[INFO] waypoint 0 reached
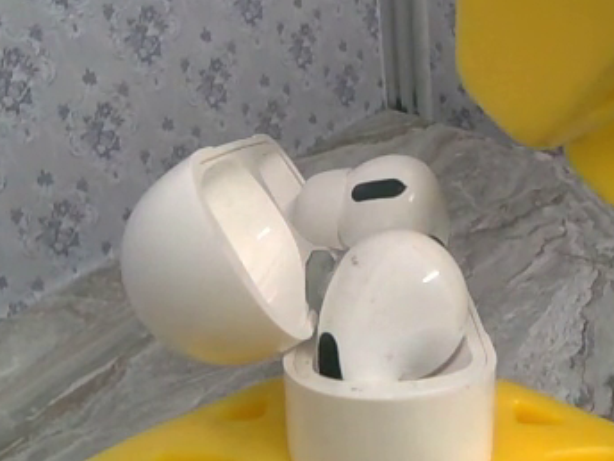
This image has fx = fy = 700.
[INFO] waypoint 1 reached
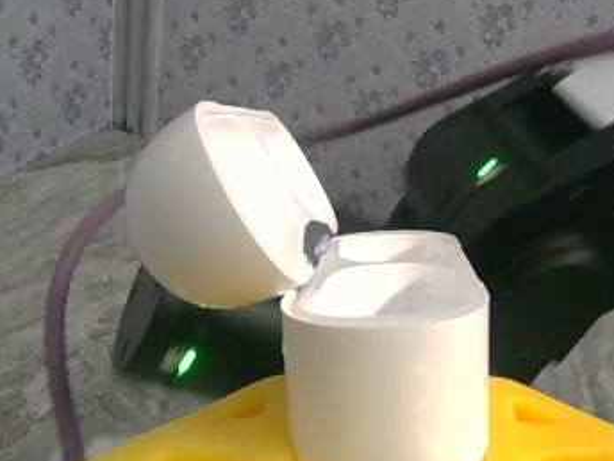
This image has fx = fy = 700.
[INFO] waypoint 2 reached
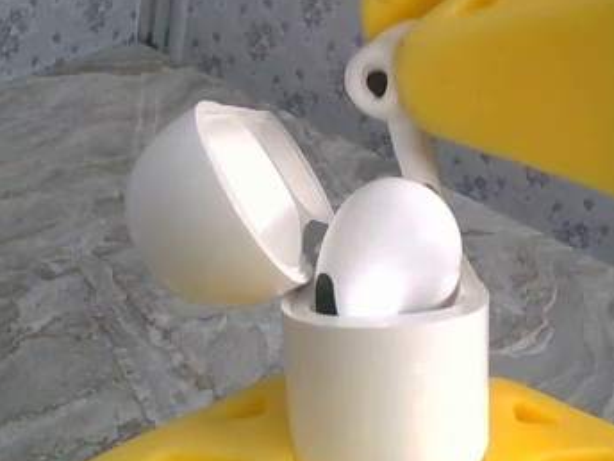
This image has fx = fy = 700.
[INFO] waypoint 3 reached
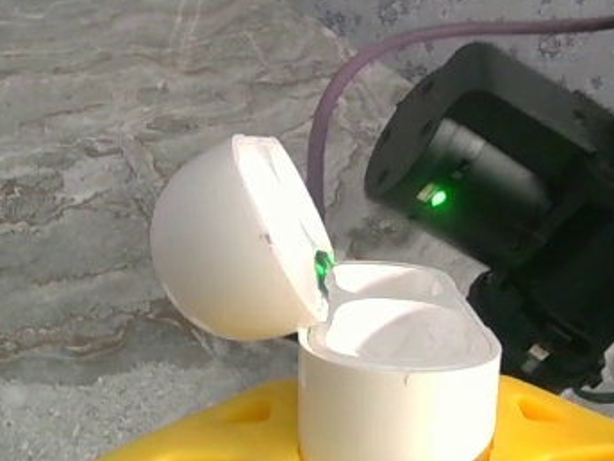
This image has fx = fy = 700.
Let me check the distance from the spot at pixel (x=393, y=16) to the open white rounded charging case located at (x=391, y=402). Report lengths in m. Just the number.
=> 0.745
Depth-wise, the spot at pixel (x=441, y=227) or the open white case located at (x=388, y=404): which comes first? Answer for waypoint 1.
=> open white case located at (x=388, y=404)
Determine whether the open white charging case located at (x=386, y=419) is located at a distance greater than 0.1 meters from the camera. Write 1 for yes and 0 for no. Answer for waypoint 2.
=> 0
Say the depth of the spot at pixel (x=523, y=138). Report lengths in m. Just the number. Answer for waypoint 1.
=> 0.221
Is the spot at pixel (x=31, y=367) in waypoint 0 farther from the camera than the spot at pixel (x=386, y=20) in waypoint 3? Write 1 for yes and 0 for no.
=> 0
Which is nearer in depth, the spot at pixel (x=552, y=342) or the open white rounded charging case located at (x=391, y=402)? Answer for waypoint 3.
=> open white rounded charging case located at (x=391, y=402)
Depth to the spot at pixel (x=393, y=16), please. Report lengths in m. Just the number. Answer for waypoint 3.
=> 0.761
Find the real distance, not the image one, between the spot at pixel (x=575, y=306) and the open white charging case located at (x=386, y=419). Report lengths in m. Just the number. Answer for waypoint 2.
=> 0.558
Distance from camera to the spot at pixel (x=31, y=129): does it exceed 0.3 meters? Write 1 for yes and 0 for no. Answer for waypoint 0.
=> 1
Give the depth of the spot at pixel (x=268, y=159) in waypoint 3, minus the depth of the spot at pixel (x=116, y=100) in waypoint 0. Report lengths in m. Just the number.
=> -0.521
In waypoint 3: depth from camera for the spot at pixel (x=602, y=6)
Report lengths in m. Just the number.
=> 0.633
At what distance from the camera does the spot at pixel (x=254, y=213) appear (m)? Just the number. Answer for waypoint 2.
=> 0.065
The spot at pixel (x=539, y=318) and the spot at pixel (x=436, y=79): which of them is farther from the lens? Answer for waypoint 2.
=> spot at pixel (x=539, y=318)
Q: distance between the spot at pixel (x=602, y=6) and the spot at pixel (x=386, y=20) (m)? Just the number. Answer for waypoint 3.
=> 0.238
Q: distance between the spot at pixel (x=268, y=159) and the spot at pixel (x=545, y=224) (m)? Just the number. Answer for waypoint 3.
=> 0.194
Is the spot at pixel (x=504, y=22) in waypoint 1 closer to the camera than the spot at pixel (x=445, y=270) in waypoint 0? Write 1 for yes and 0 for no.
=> 0
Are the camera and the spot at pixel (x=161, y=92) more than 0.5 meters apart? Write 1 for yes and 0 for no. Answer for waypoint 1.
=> 1
